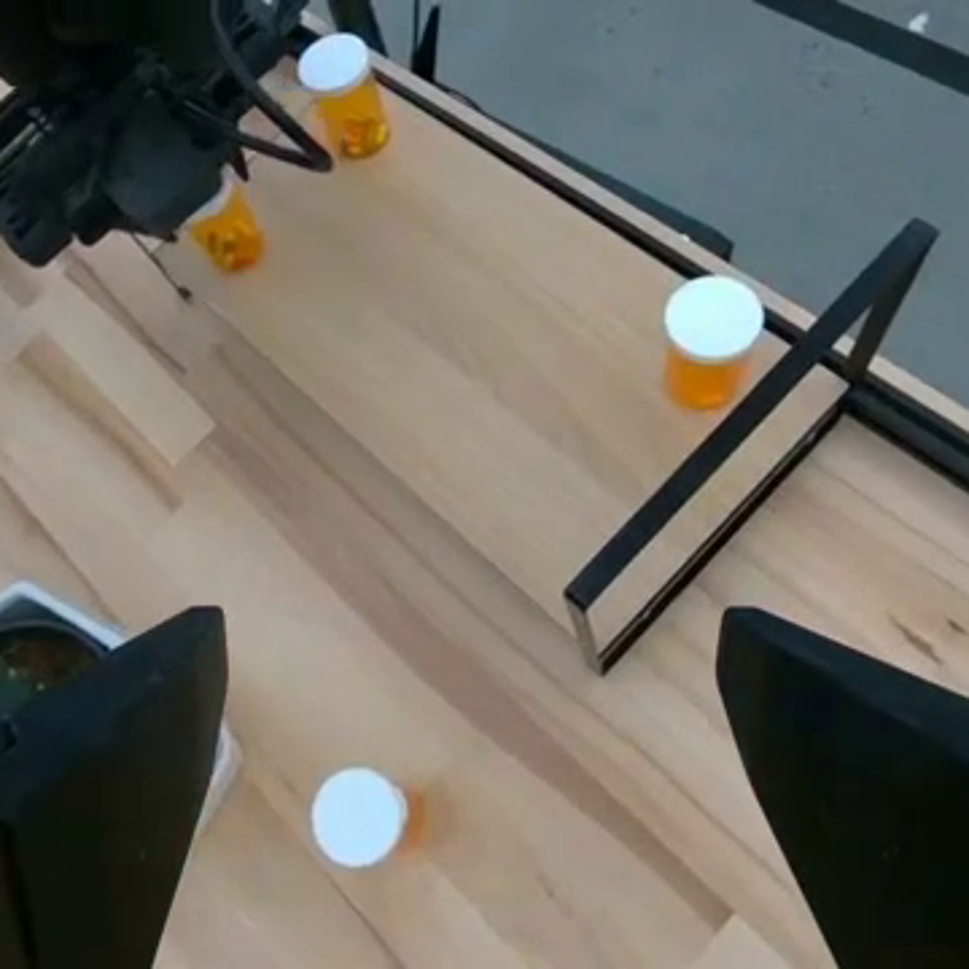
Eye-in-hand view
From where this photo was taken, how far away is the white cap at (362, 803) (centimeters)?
I'd say 42 centimeters.
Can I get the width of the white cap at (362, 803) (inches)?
It's about 2 inches across.
